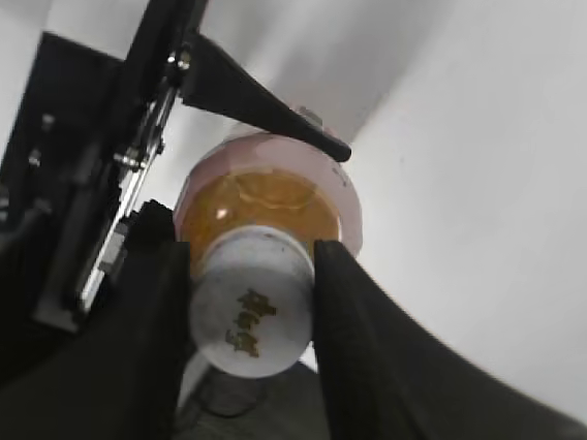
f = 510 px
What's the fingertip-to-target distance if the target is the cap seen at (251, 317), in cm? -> 1.7
